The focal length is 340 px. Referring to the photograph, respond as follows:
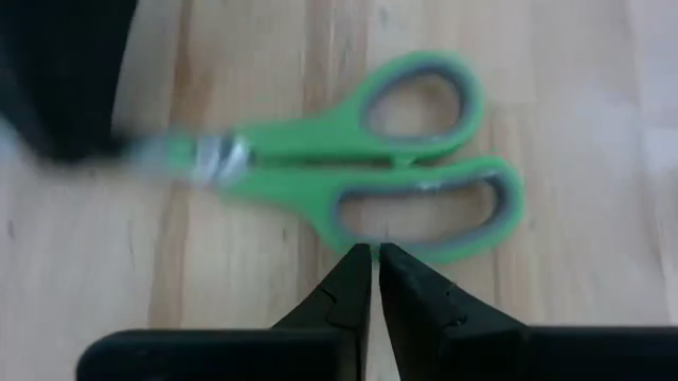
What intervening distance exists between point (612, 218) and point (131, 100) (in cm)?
18.1

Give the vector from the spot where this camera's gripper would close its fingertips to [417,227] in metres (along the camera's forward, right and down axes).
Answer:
(0.011, 0.017, -0.008)

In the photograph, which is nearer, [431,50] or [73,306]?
[73,306]

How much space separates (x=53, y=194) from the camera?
0.112 meters

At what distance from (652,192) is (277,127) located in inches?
5.71

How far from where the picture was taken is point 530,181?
0.127 m

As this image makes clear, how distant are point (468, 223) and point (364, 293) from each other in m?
0.065

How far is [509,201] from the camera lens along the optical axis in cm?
11.8

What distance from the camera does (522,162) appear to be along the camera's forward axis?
0.420ft

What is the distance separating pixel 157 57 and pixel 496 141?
0.128 metres

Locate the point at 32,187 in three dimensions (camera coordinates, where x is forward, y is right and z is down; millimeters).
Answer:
(112, -102, -2)

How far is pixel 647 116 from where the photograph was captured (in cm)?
13.7

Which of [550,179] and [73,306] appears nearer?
[73,306]

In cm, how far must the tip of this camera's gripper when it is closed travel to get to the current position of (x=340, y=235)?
1.3

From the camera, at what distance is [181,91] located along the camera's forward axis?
121mm

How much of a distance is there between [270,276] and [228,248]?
0.056ft

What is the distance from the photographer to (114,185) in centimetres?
11.4

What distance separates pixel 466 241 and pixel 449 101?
0.175 feet

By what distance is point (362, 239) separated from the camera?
0.378 ft

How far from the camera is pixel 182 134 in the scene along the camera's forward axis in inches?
4.68

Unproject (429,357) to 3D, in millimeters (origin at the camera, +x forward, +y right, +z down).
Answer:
(65, 17, 31)

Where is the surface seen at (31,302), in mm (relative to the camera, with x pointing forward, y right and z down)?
(105, -96, 33)

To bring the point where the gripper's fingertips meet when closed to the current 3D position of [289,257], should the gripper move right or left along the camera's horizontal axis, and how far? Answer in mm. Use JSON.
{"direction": "left", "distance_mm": 28}

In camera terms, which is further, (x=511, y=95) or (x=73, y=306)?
(x=511, y=95)

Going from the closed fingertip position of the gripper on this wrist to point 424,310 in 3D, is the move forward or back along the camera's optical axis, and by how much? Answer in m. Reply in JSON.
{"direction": "back", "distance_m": 0.043}
